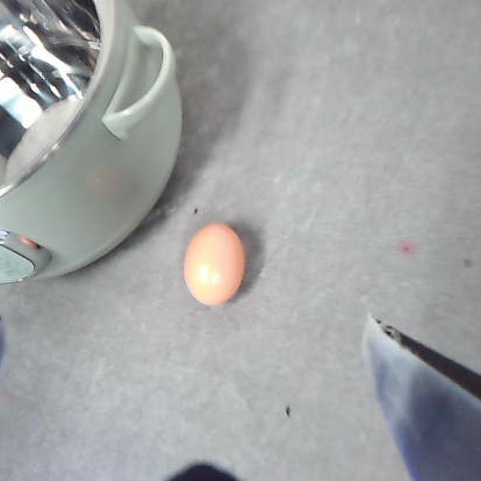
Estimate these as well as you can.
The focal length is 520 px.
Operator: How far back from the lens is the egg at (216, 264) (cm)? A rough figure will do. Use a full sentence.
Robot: The range from the camera to the egg at (216, 264) is 36 centimetres.
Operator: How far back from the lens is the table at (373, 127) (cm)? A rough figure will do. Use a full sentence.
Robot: The range from the camera to the table at (373, 127) is 39 centimetres.
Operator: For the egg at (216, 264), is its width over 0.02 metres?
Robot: yes
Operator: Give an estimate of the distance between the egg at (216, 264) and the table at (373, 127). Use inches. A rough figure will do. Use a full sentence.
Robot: The segment joining the egg at (216, 264) and the table at (373, 127) has a length of 6 inches.
